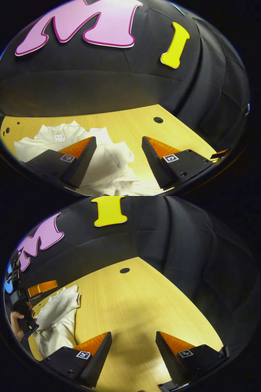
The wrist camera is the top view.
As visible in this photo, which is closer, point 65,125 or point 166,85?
point 65,125

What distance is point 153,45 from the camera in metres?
0.229

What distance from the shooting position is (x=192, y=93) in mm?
527

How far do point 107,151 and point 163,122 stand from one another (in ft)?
0.963

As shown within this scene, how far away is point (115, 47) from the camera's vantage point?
0.627 feet

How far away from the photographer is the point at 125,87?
30.6cm

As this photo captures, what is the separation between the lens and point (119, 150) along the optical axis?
0.218m

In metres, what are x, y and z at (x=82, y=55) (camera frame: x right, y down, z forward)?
(-0.113, -0.121, 0.168)

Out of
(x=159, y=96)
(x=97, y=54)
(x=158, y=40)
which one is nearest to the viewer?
(x=97, y=54)

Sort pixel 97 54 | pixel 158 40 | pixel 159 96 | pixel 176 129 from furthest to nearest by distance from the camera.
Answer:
pixel 159 96
pixel 176 129
pixel 158 40
pixel 97 54

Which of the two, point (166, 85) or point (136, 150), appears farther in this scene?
point (166, 85)

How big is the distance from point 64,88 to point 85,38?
0.560 feet

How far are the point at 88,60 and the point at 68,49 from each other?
0.065 meters

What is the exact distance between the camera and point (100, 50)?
17.9 centimetres

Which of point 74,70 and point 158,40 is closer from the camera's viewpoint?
point 74,70

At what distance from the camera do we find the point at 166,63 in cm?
31.0

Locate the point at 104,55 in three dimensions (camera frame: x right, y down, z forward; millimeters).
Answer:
(-63, -125, 196)

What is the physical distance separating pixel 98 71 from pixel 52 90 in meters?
0.163

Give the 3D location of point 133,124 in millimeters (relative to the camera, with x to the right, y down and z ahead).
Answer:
(16, 124, 344)

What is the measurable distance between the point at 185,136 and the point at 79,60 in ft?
1.678

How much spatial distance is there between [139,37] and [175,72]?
0.264 meters

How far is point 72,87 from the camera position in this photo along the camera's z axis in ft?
0.710

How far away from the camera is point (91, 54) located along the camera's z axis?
0.577 feet
